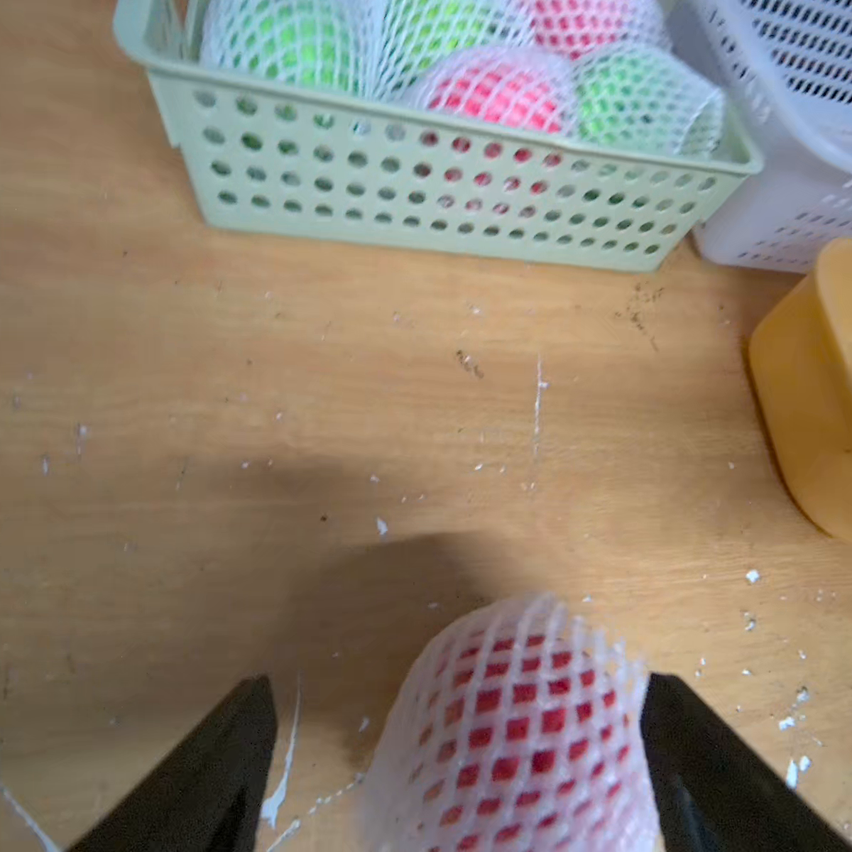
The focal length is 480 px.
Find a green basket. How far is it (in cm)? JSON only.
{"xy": [302, 164], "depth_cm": 21.0}
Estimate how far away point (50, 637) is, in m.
0.167
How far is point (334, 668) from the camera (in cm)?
18.5
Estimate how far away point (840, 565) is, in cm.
26.1
